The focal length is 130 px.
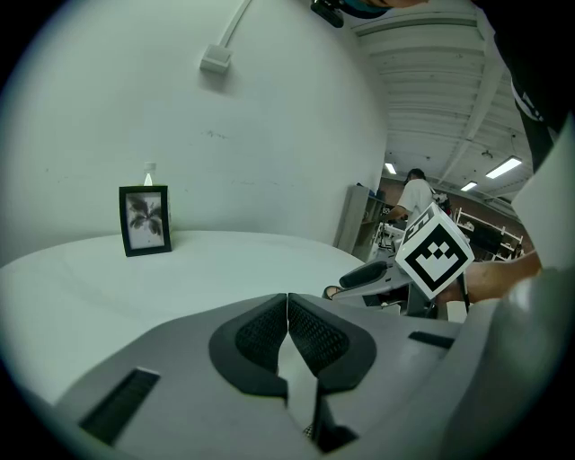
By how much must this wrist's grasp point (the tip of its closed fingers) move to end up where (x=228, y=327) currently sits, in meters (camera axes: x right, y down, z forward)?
(-0.039, -0.001, -0.052)

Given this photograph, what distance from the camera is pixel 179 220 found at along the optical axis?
0.378 metres

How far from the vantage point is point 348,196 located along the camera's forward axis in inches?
41.86

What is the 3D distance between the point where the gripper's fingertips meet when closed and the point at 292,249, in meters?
0.315

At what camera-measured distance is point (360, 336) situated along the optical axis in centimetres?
5.0

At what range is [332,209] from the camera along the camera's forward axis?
0.968 metres

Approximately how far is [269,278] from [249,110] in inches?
22.19

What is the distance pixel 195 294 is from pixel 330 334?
224 mm

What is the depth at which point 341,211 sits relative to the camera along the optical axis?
1.067 meters

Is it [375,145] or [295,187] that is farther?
[375,145]

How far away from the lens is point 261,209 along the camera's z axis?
58.3cm

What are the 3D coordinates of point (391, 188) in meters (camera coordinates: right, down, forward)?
(4.290, -1.643, 4.746)

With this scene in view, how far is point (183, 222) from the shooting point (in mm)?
389

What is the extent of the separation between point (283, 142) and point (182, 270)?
1.932 ft

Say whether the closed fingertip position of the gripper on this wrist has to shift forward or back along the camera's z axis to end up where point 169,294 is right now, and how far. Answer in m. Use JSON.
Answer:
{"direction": "forward", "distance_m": 0.058}

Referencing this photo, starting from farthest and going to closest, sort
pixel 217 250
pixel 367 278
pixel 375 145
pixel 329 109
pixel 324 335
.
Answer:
pixel 375 145 → pixel 329 109 → pixel 217 250 → pixel 367 278 → pixel 324 335

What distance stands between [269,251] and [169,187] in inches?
14.60

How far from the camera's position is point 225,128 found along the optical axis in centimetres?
37.9

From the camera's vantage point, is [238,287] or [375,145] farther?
[375,145]

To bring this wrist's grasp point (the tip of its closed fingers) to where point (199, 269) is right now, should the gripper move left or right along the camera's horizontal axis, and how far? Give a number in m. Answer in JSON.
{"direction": "left", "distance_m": 0.191}

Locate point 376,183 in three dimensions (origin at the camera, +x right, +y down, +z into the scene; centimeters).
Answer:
(113.1, -56.1, 150.9)

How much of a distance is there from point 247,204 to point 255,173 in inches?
4.97

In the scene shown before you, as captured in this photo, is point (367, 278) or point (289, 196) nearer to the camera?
point (367, 278)

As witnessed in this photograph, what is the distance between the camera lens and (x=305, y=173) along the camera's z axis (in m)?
0.679

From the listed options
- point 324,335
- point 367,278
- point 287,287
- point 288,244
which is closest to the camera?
point 324,335

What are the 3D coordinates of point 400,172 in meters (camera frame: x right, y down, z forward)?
(4.197, -2.052, 4.034)

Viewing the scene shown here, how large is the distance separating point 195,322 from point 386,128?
2343 millimetres
